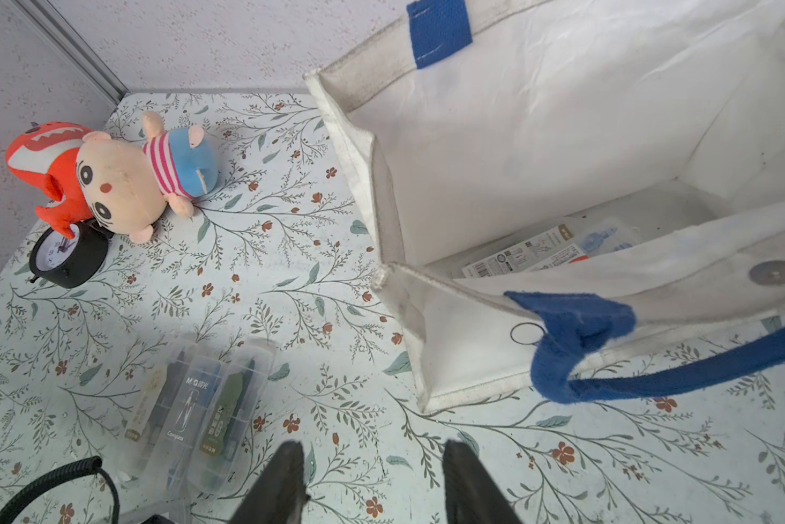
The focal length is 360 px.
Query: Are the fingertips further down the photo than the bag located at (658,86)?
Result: Yes.
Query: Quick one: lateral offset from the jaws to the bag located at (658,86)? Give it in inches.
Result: Should be 8.3 inches to the right.
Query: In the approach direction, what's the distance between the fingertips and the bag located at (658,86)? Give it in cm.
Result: Something like 23.4 centimetres.
